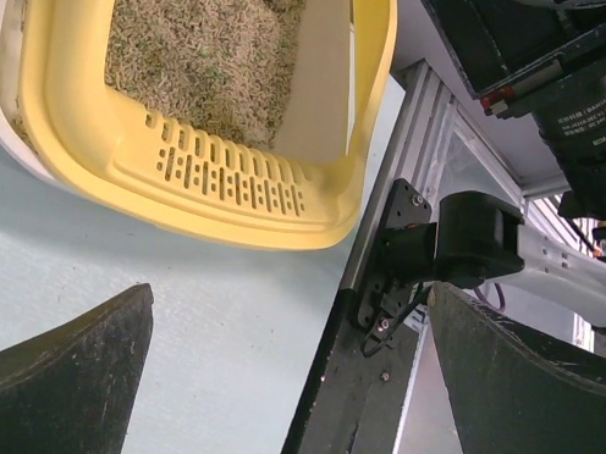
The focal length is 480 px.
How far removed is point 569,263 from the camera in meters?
0.462

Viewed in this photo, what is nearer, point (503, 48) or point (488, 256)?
point (503, 48)

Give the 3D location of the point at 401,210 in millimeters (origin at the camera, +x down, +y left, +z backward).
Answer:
(-19, -116, -567)

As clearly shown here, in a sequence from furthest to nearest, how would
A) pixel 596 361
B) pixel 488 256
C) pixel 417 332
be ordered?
pixel 417 332, pixel 488 256, pixel 596 361

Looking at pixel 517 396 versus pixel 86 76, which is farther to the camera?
pixel 86 76

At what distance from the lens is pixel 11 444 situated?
74 millimetres

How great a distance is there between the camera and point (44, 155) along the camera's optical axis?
0.257 m

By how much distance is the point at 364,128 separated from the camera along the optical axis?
406 mm

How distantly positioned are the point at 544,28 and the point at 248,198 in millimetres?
206

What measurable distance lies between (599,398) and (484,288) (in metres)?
0.640

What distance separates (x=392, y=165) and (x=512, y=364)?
0.516m

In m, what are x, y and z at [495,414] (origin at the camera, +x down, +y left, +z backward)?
(0.038, -0.039, -0.098)

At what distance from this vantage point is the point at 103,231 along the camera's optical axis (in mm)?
351

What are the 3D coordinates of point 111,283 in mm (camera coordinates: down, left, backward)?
(42, 141, -348)

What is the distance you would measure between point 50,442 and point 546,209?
88.6cm

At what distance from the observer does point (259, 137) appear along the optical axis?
46.1 cm

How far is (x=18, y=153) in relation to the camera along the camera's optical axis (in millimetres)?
256

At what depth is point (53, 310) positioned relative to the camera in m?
0.319

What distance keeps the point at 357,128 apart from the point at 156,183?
0.189 meters

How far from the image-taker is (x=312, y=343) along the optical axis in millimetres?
459

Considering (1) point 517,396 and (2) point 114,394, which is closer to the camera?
(1) point 517,396

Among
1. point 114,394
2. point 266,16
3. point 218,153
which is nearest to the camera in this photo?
point 114,394

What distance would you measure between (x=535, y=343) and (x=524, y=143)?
73.5 cm
